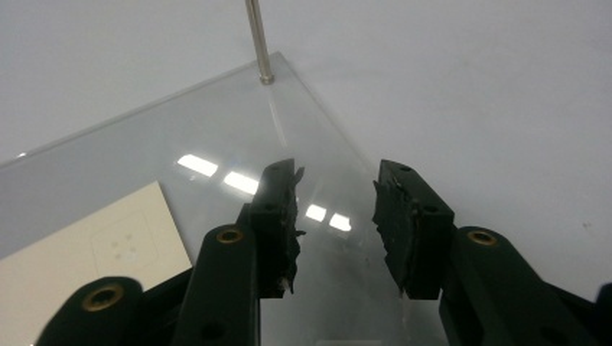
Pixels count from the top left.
Operator: Ranking the surface at (84, 25) and the surface at (478, 208) by distance from the camera, which comes out farther?
Robot: surface at (84, 25)
Operator: Ranking the card near (94, 244) and the pin near (257, 36) by distance from the camera, which comes out farther?
Robot: pin
Operator: Ranking the surface at (438, 113) and the surface at (520, 178) by distance from the camera, which comes out farther?
Robot: surface at (438, 113)
Operator: Ranking the surface at (121, 18) and the surface at (296, 120) by distance from the camera, which comes out farther?
Robot: surface at (121, 18)
Operator: What's the distance to the surface at (137, 189) from the camera position (centimetres)? Digits only.
Robot: 15.0
